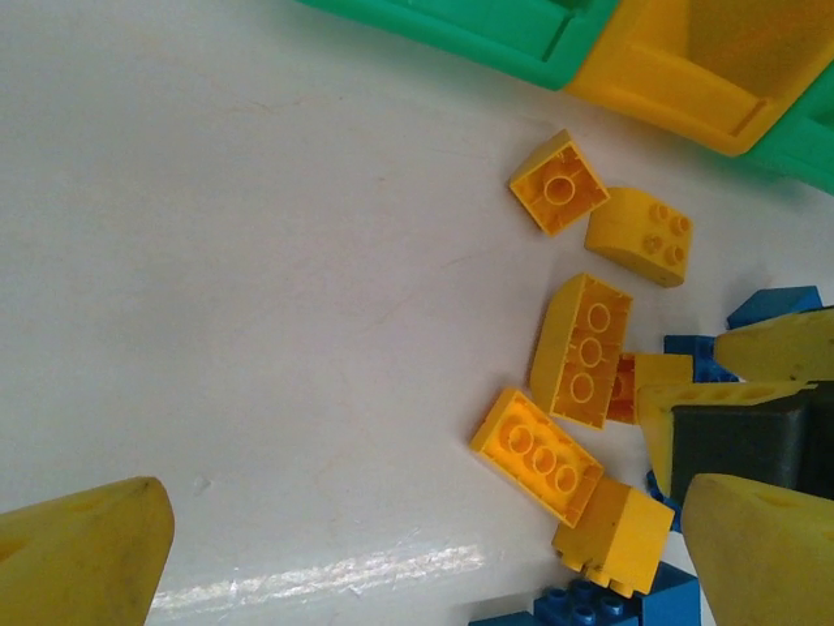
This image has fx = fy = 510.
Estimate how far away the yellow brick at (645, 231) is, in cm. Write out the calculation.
True span: about 3.5 cm
Opposite edges: (628, 267), (660, 202)
Apparent span = sqrt((660 - 628)^2 + (267 - 202)^2) = 72 px
Distance = focal length * true span / apparent span = 510 * 3.5 / 72 = 24.8 cm
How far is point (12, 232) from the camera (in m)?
0.154
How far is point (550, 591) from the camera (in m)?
0.234
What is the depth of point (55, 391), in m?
0.157
